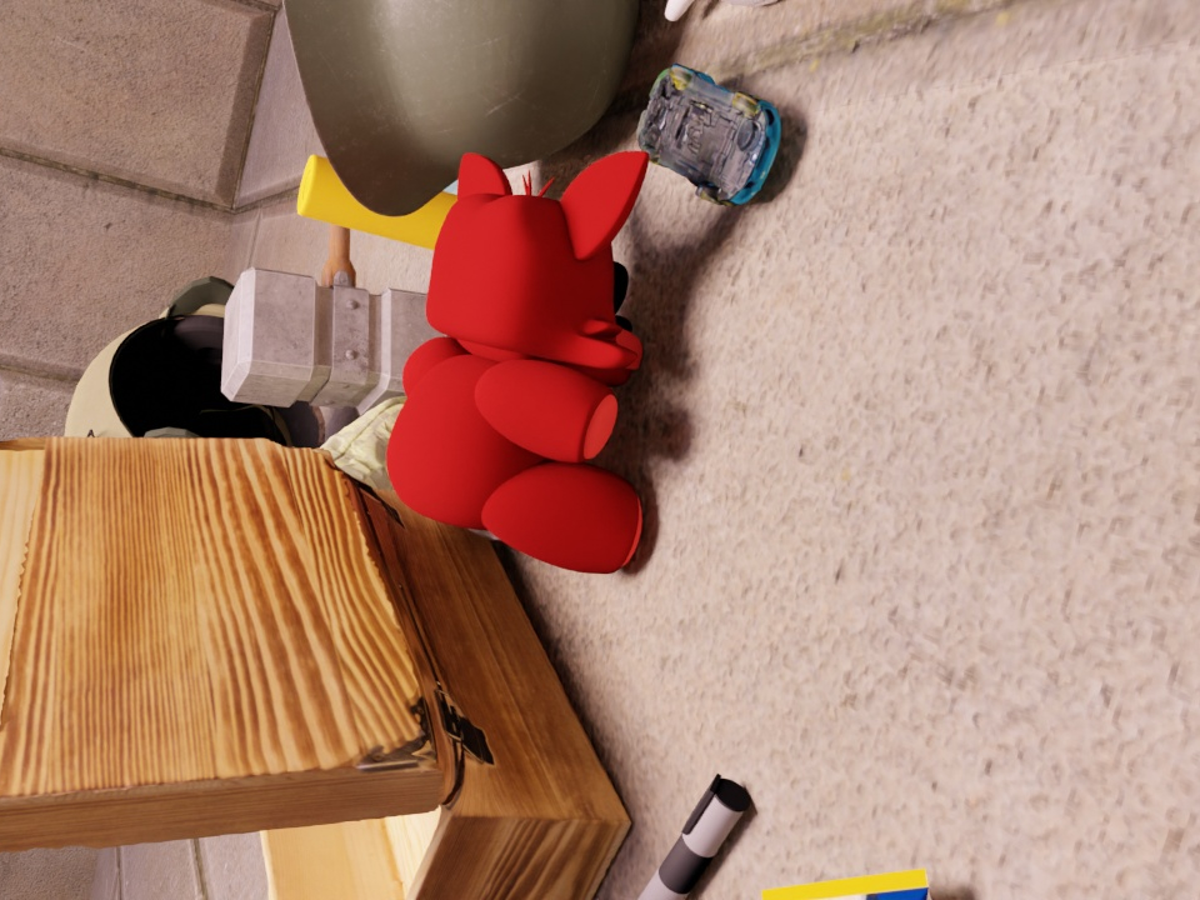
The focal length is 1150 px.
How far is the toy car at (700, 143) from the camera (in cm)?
53.1
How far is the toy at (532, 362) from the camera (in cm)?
57.8
